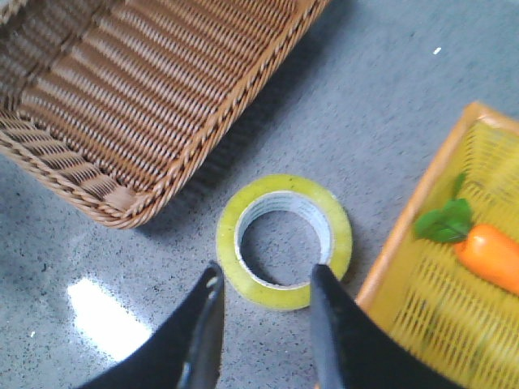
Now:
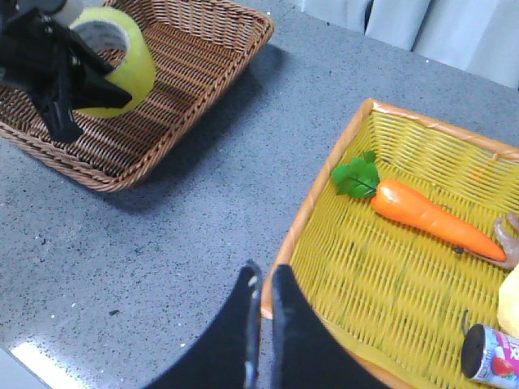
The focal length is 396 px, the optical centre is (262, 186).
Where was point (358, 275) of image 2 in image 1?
[428, 345]
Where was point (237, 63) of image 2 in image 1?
[293, 30]
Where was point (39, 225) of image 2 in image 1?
[37, 244]
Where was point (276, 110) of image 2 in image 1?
[336, 92]
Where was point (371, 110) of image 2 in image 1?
[475, 121]
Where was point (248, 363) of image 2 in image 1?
on the gripper
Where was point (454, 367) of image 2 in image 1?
out of view
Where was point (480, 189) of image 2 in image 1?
out of view
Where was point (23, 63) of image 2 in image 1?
out of view
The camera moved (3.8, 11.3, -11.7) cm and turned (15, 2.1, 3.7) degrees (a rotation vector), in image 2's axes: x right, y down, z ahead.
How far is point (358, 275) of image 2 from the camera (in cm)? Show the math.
Match in image 1: (428, 345)
Lens distortion: small
With the camera's turn undone = (428, 345) rotated by (-15, -2.1, -3.7) degrees = (450, 466)
Disparity in y = 466 − 275 = 191 px
Pixels from centre = 466 − 186 = 280 px
Depth = (focal length × move down − pixels from centre × move ahead) / disparity = (396 × 11.3 − 280 × (-11.7)) / 191 = (4474.8 − (-3276)) / 191 = 7750.8 / 191 = 40.6 cm
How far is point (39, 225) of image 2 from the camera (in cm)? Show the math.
Match in image 1: (37, 244)
Lens distortion: small
With the camera's turn undone = (37, 244) rotated by (-15, -2.1, -3.7) degrees = (6, 377)
Disparity in y = 377 − 225 = 152 px
Pixels from centre = 377 − 186 = 191 px
Depth = (focal length × move down − pixels from centre × move ahead) / disparity = (396 × 11.3 − 191 × (-11.7)) / 152 = (4474.8 − (-2234.7)) / 152 = 6709.5 / 152 = 44.1 cm
